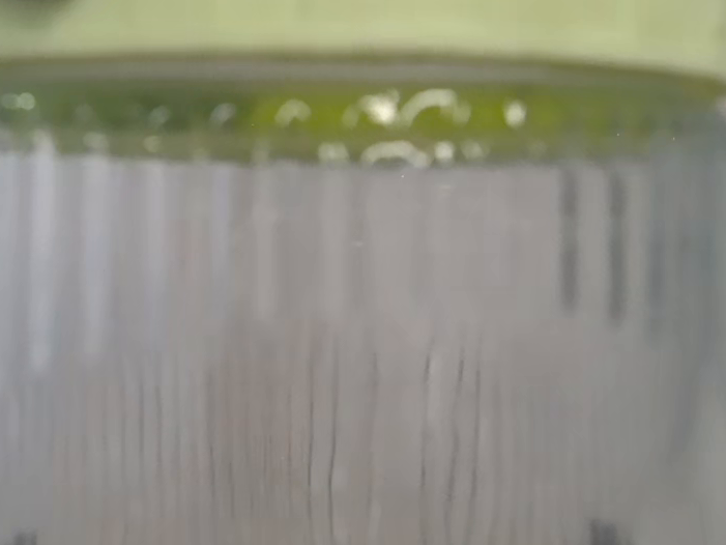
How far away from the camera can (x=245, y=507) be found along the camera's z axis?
0.06 m

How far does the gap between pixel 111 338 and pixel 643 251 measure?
4.5 cm

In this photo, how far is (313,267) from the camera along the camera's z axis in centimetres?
5.4

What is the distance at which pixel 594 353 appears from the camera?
0.06 m

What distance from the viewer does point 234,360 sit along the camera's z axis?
5.6 centimetres

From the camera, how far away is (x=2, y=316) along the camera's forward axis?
0.212ft

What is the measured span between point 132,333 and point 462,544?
31 millimetres

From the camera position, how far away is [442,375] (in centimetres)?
5.8

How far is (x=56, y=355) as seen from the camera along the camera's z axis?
2.19 inches

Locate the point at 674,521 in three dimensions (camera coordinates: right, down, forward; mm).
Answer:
(26, 19, 66)

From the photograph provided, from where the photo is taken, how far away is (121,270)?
0.175 ft

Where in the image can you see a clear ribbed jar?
(303, 362)

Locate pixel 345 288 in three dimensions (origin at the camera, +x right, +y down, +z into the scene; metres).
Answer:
(-0.002, 0.001, 0.055)

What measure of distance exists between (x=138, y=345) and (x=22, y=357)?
1.0 centimetres
